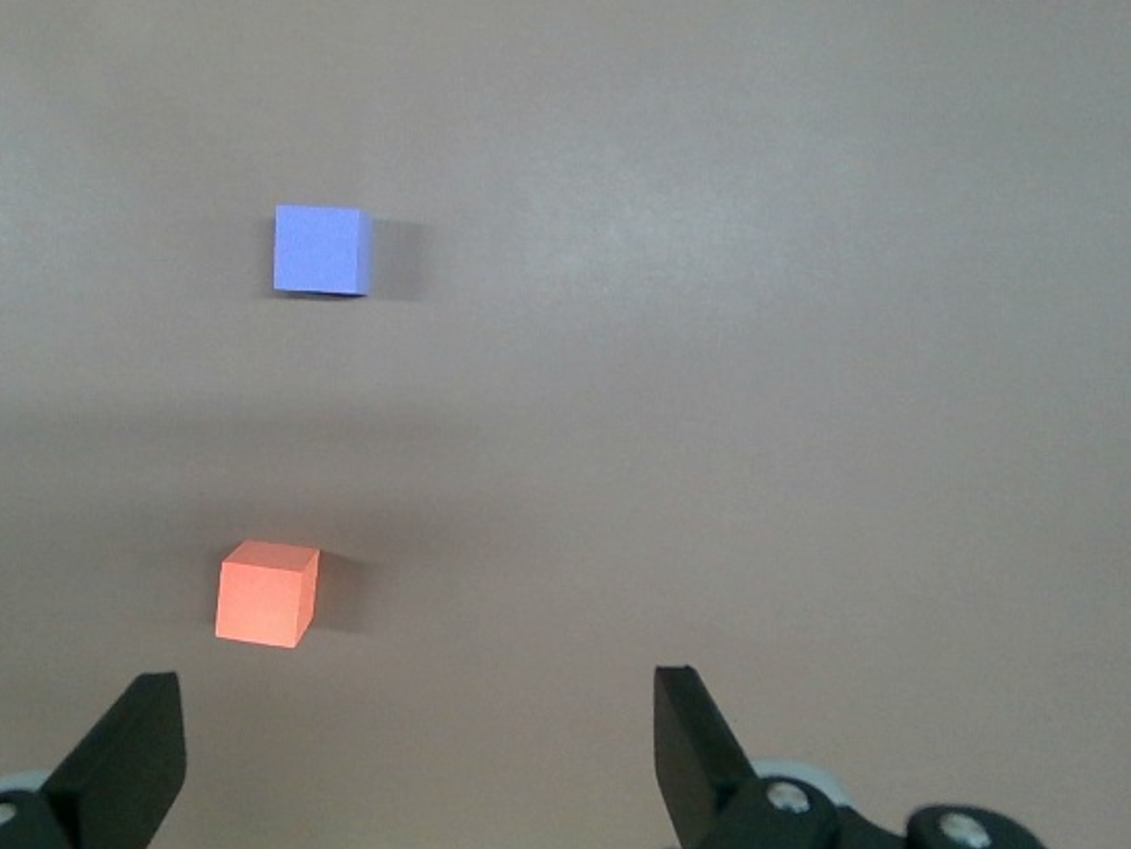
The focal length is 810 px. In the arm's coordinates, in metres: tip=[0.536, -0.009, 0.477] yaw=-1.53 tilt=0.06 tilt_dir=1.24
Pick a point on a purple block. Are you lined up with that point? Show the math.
Purple block: pixel (316, 252)
Going straight down, the gripper lands at: (485, 408)
Gap right in the picture ≈ -0.117 m
Gap up in the picture ≈ 0.120 m
Picture right, in the arm's axes = (cos(yaw), sin(yaw)) = (cos(-1.53), sin(-1.53)) = (0.041, -0.999)
Picture up, in the arm's axes = (-sin(yaw), cos(yaw)) = (0.999, 0.041)
Move = gap right × picture right + gap up × picture up = -0.117 × (0.041, -0.999) + 0.120 × (0.999, 0.041) = (0.115, 0.122) m
Goal = tip + move = (0.536, -0.009) + (0.115, 0.122) = (0.651, 0.113) m
Distance to move = √(0.115² + 0.122²) = 0.168 m
Lined up (within 0.02 m)? 0.168 ≥ 0.02, so no
